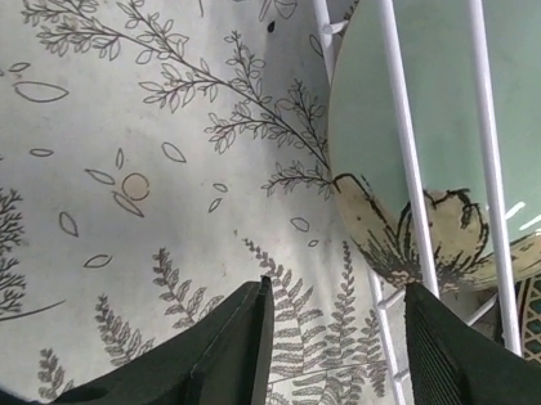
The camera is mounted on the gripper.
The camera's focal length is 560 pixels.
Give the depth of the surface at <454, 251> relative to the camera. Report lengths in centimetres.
The range from the camera to the surface at <454, 251> is 15.1 cm.
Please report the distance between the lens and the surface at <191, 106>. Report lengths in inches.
Along the camera's viewing axis, the surface at <191, 106> is 6.3 in out.
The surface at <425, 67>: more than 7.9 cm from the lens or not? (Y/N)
Y.
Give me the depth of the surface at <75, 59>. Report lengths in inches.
In camera coordinates, the surface at <75, 59> has a depth of 5.5 in.
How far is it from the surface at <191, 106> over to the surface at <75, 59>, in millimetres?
Taking depth into account, the surface at <191, 106> and the surface at <75, 59> are 32 mm apart.
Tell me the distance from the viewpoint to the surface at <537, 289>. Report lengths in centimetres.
The camera sees the surface at <537, 289> at a depth of 20.7 cm.
